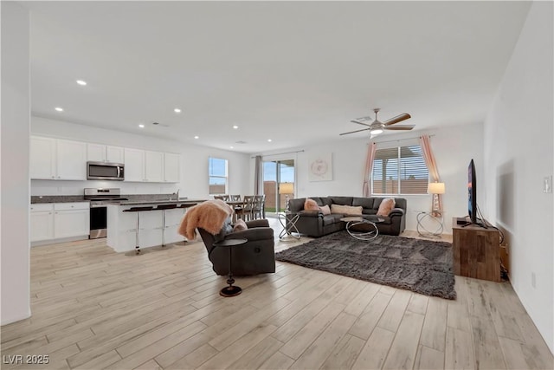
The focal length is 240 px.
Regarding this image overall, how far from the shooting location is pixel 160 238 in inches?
195

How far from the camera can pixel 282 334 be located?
1930mm

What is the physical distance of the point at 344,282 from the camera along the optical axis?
2998mm

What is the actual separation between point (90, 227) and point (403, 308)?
6415 mm

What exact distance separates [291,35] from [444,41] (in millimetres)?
1617

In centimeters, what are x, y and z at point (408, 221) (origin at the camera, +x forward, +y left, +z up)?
(670, -362, -100)

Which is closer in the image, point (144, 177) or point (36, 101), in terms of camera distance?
point (36, 101)

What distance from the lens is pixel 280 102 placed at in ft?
14.3

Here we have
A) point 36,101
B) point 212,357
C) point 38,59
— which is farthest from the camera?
point 36,101

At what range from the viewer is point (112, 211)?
469 cm

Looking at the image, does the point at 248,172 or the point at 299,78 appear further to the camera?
the point at 248,172

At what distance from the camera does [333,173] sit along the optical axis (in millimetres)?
8062

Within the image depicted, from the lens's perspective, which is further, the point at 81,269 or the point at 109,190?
the point at 109,190

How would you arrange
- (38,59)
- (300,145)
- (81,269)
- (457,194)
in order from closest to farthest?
(38,59) → (81,269) → (457,194) → (300,145)

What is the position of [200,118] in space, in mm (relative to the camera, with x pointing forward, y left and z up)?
(5262, 1660, 1444)

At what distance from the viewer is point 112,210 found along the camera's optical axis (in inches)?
185

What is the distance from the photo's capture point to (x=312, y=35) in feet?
8.04

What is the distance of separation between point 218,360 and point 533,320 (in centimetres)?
260

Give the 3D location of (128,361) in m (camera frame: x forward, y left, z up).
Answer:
(1.63, 1.00, -1.19)

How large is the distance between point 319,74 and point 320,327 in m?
2.97

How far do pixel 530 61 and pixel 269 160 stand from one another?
806 centimetres

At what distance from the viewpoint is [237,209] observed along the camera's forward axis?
668 centimetres

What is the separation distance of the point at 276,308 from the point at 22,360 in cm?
187
